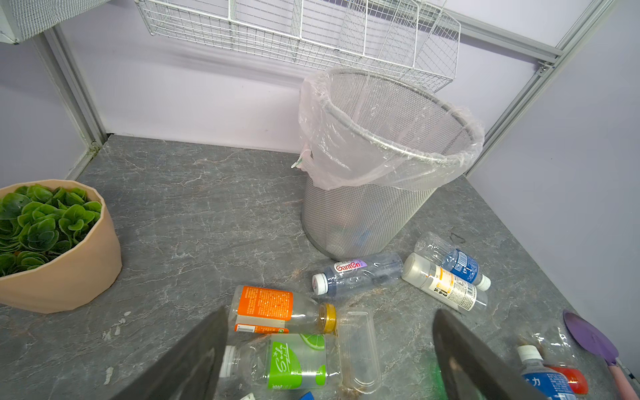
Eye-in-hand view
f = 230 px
Hooking the green plant and towing it rightward across the picture would take it which way, away from the centre or toward the centre?

toward the centre

Splitting the image down the middle, would the right piece hold less or more of the green plant than the left piece?

less

If the photo is cropped starting at the lower edge, would the lime-green-label bottle at pixel (298, 356) be removed before the green plant?

yes

